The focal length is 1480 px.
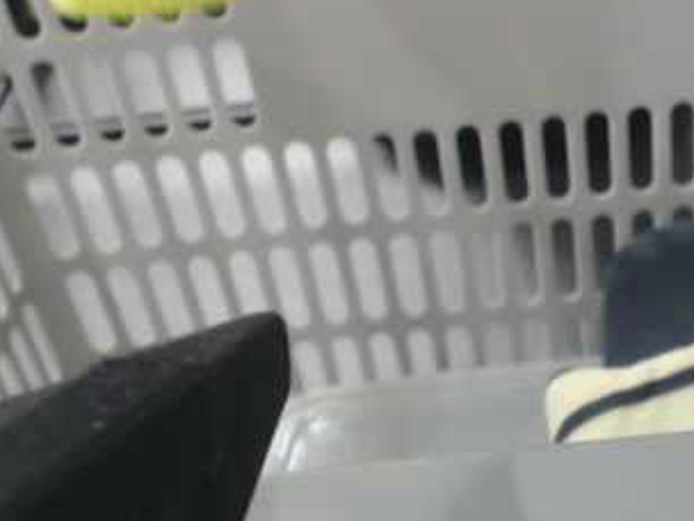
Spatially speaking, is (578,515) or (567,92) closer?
(578,515)

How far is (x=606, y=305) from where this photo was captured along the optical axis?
48.2 centimetres

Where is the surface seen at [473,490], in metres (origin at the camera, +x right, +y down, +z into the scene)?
(0.020, 0.037, 0.235)

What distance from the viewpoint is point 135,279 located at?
54.1 centimetres

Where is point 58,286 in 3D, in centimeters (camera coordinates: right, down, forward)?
(-10.2, 0.9, 53.6)

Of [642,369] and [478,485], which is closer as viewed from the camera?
[478,485]

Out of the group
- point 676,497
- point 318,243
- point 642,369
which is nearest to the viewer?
point 676,497

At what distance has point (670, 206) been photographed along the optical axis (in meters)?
0.51

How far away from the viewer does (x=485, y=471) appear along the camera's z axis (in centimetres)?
23.8

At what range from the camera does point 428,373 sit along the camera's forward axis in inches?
21.53

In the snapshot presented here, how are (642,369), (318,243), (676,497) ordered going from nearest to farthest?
(676,497)
(642,369)
(318,243)

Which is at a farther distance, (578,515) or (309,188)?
(309,188)

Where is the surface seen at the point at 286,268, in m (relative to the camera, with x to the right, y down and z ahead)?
(-0.022, 0.003, 0.557)

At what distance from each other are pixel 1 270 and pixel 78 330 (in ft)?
0.16

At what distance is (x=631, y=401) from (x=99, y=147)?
8.73 inches

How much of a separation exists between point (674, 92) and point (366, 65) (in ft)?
0.34

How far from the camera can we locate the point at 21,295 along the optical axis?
523 millimetres

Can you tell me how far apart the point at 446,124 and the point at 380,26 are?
4.3 centimetres

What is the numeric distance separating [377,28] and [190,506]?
0.36 m

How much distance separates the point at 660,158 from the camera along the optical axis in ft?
1.66

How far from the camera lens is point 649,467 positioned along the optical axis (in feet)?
0.76

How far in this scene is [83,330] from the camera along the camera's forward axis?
0.55 meters

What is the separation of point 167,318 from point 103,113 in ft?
0.28
